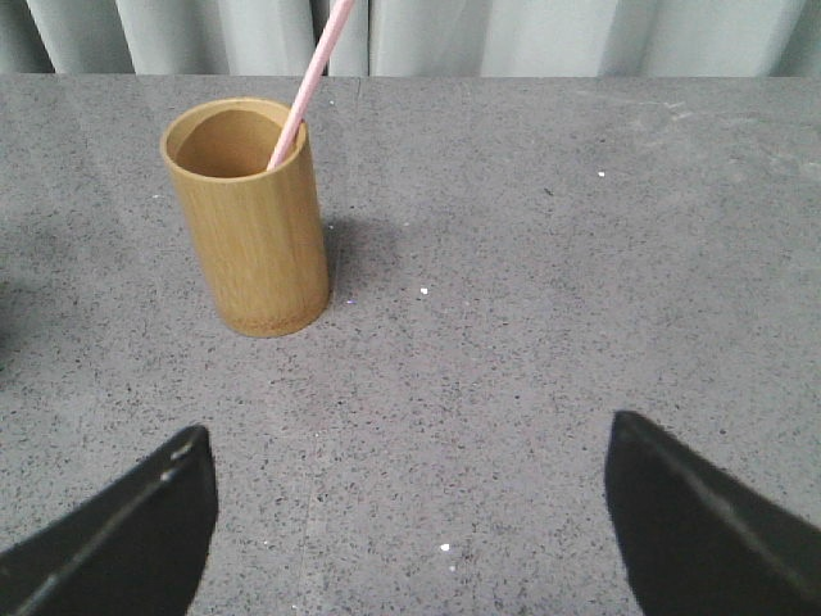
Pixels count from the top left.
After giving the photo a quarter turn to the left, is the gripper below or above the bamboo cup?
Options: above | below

above

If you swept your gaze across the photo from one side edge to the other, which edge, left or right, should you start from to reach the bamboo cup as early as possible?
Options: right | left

left

